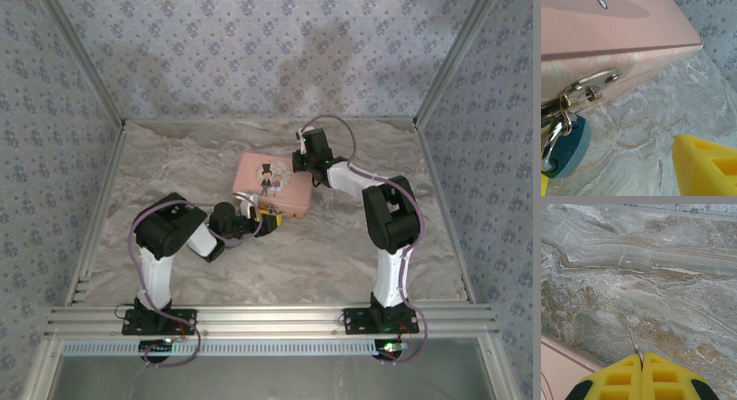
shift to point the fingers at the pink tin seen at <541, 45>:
left by 0.01 m, then up by 0.06 m
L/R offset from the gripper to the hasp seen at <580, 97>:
left by 0.01 m
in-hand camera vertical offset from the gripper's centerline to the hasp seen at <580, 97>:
up by 0.04 m
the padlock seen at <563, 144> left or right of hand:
left
